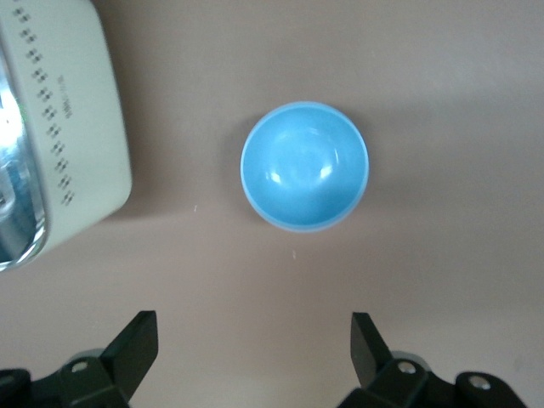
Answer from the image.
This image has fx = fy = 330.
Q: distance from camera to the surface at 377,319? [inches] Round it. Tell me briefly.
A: Roughly 18 inches from the viewpoint.
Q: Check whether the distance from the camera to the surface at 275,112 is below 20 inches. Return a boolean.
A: True
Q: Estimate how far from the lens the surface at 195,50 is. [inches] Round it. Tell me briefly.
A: It's about 14 inches away.
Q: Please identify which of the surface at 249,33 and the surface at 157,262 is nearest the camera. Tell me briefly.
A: Closer: the surface at 249,33
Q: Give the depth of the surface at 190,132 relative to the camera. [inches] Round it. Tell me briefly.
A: Roughly 15 inches from the viewpoint.
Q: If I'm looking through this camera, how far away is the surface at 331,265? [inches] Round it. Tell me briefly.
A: It's about 17 inches away.
